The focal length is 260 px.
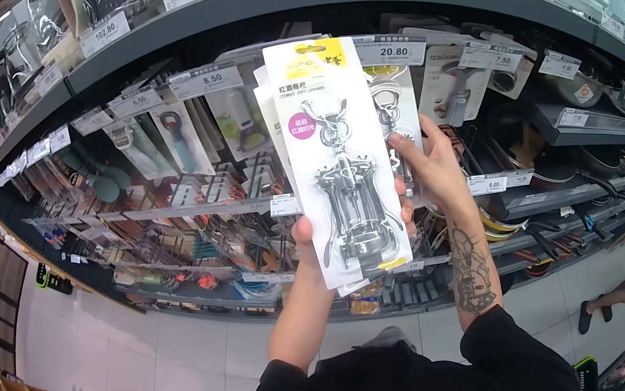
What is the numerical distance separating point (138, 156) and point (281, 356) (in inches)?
18.97

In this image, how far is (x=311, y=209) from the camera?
0.750ft

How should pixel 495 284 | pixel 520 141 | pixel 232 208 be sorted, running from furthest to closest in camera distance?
pixel 520 141, pixel 232 208, pixel 495 284

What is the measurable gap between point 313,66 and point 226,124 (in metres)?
0.264

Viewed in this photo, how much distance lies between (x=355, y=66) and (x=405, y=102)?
128 mm

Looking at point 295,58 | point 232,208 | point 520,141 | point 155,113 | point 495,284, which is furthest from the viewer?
point 520,141

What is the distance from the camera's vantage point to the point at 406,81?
31.2cm

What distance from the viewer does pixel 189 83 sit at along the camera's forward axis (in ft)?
0.924

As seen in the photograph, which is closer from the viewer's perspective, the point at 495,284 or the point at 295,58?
the point at 295,58

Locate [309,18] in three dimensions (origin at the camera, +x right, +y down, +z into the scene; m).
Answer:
(-0.013, -0.407, 0.499)

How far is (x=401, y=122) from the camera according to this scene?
0.325 m

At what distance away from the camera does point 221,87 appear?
295mm

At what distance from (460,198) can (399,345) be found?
0.555m

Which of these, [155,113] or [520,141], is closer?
[155,113]

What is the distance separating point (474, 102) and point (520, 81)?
0.149 meters

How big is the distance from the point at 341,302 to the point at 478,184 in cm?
109.2

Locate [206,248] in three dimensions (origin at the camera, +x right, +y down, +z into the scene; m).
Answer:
(-0.398, 0.199, 0.904)

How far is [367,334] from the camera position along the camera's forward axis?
0.948 metres

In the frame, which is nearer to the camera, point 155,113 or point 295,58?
point 295,58

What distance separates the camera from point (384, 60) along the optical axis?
267 mm

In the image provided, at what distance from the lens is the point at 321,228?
231 millimetres

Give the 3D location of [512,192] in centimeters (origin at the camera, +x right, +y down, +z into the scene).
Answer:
(51.0, -0.3, 52.0)

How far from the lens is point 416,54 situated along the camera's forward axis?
0.256 m
